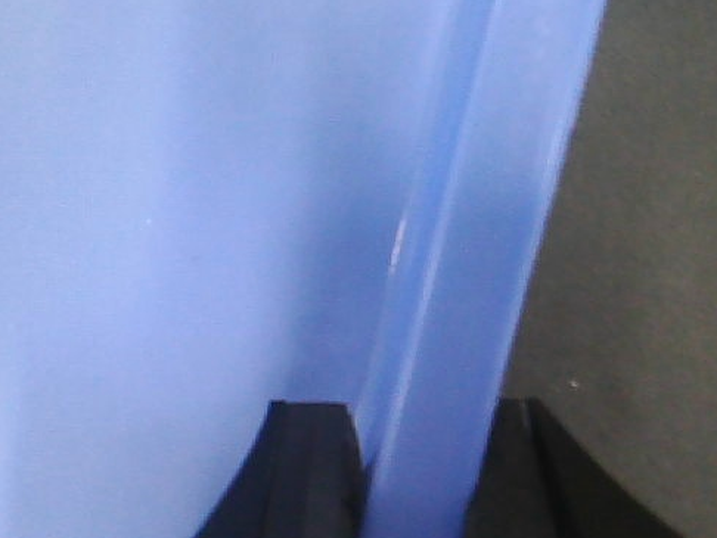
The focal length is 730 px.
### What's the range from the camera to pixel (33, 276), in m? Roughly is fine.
I'd estimate 0.15 meters.

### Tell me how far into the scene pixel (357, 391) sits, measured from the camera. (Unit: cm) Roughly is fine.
It's about 16 centimeters away.

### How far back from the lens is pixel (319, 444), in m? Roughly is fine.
Roughly 0.10 meters.

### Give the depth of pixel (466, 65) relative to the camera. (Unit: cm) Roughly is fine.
Around 12 centimeters.

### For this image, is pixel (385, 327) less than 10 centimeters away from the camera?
no

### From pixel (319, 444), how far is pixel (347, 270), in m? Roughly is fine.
Straight line: 0.06 meters.

